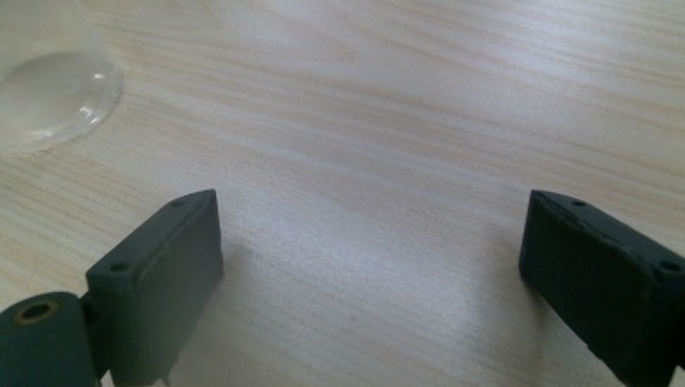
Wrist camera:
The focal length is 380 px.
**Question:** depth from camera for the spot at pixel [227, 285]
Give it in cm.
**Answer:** 11.2 cm

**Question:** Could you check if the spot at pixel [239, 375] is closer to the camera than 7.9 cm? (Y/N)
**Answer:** N

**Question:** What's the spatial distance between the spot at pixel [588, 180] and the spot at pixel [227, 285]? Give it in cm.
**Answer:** 12.3 cm

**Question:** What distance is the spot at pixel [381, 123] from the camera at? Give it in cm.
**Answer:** 13.8 cm

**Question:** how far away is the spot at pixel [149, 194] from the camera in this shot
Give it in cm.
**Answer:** 12.6 cm

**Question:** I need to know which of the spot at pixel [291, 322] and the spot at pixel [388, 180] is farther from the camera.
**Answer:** the spot at pixel [388, 180]

